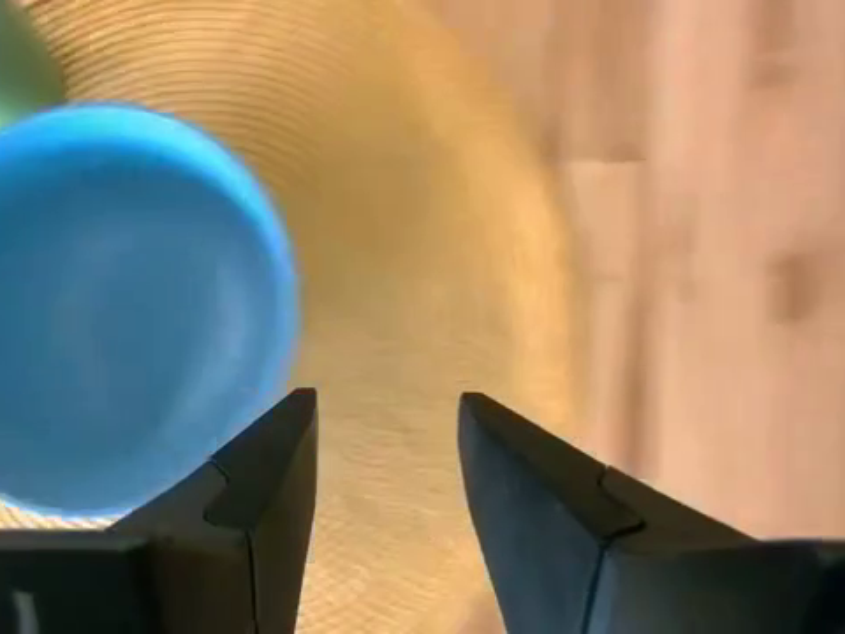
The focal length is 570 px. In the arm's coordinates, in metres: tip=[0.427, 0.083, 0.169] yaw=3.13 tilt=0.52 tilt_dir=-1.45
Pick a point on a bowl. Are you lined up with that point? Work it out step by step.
Bowl: at (88, 309)
Spot straight below the gripper: (396, 421)
Error right in the picture ≈ -0.135 m
Error up in the picture ≈ 0.048 m
Picture right, in the arm's axes = (cos(yaw), sin(yaw)) = (cos(3.13), sin(3.13)) = (-1.000, 0.012)
Picture up, in the arm's axes = (-sin(yaw), cos(yaw)) = (-0.012, -1.000)
Move = error right × picture right + error up × picture up = -0.135 × (-1.000, 0.012) + 0.048 × (-0.012, -1.000) = (0.134, -0.050) m
Goal = tip + move = (0.427, 0.083) + (0.134, -0.050) = (0.561, 0.033) m
Distance to move = √(0.134² + (-0.050)²) = 0.143 m
Lined up (within 0.02 m)? 0.143 ≥ 0.02, so no
